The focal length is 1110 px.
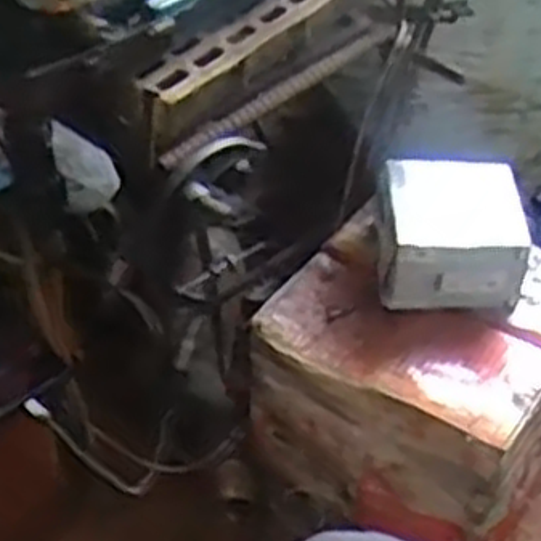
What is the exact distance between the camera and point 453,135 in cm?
117.5

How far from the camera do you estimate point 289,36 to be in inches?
32.54

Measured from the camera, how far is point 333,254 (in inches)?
35.74

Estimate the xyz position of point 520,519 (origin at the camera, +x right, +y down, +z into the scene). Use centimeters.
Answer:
(21.1, 21.0, 91.7)

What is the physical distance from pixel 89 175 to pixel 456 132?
1.321 feet

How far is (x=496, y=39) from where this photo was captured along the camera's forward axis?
1.136 m

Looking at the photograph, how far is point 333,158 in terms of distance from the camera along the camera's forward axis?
123.1cm

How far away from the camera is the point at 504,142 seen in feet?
3.783

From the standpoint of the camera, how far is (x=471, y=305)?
855 mm

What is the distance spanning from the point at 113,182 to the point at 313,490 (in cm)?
32.4

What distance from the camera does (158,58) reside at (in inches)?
30.06

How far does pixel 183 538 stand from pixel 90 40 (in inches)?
15.56

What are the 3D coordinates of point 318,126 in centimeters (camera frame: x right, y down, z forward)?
(5.5, -16.1, 125.4)

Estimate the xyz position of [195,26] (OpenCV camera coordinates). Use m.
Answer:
(-0.052, -0.171, 0.797)

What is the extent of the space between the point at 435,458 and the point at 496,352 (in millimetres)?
92

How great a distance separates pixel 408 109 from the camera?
1.181 metres
